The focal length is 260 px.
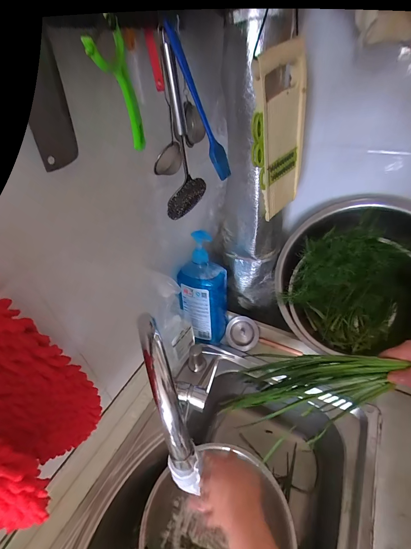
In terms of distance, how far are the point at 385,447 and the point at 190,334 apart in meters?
0.43

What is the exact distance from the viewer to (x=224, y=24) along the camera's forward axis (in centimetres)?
41.6

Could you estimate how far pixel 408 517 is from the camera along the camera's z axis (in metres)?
0.41

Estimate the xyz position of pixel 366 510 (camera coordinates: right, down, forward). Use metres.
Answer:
(0.257, 0.377, 0.420)

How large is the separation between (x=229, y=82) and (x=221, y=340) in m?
0.55

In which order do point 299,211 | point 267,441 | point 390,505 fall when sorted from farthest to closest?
1. point 299,211
2. point 267,441
3. point 390,505

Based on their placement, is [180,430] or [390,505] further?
[390,505]

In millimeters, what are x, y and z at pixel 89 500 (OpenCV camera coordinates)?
(-202, 393, 459)

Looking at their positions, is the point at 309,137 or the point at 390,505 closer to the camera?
the point at 390,505

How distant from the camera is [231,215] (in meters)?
0.60

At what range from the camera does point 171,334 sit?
2.139 ft

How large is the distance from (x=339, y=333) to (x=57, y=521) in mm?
660

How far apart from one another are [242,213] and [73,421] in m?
0.48

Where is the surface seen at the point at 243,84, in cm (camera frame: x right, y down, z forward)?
(6.5, -32.5, 45.1)

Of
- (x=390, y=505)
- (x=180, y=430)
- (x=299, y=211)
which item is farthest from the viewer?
(x=299, y=211)

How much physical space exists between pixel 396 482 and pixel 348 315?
1.021 feet

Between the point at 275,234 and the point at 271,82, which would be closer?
the point at 271,82

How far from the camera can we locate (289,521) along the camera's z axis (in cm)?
47.1

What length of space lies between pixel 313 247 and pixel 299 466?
50.4 cm

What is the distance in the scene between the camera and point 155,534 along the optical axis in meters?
0.48

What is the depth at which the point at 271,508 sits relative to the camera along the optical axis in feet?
1.59

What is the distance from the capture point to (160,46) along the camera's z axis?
1.134 ft

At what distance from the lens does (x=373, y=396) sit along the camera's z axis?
398 mm
